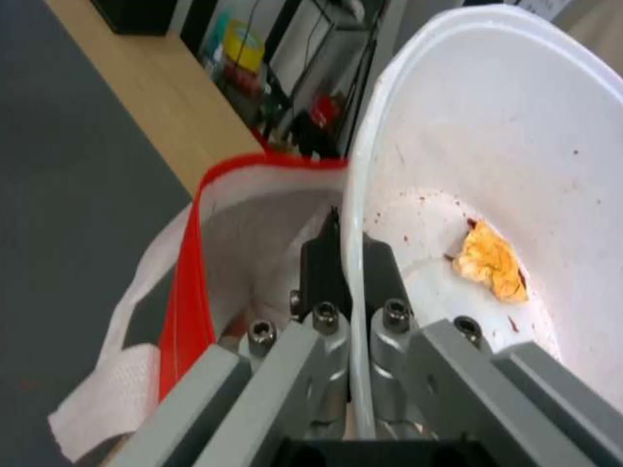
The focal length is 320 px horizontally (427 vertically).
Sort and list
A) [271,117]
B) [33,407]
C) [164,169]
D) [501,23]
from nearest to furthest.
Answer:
[501,23] < [33,407] < [164,169] < [271,117]

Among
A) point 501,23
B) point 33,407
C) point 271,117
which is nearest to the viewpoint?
point 501,23

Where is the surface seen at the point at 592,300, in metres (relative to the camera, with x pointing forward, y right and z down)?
(0.185, 0.166, 0.030)

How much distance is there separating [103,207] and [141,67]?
0.266 meters

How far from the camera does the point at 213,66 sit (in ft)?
3.139

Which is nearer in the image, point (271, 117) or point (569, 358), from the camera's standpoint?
point (569, 358)

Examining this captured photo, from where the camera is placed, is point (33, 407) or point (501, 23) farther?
point (33, 407)

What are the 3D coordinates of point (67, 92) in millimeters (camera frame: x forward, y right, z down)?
(464, -361, -157)

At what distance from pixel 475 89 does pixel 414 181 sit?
5.1 centimetres

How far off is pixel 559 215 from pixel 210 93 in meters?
0.659

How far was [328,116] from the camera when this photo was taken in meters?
2.651

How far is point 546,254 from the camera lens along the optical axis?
199 millimetres

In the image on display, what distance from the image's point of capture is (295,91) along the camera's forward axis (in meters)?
1.797

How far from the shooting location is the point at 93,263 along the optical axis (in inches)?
15.16

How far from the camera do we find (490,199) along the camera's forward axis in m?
0.206

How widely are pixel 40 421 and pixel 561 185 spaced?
0.444 meters

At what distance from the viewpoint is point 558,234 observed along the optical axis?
0.193 metres

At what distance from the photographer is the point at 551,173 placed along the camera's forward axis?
7.33 inches

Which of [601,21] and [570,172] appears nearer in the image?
[570,172]

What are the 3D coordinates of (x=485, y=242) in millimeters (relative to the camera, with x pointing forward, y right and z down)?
(201, 111, 4)

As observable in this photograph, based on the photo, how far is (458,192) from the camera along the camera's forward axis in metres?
0.207

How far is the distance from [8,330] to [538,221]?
1.509 feet

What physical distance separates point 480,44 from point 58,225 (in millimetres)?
452
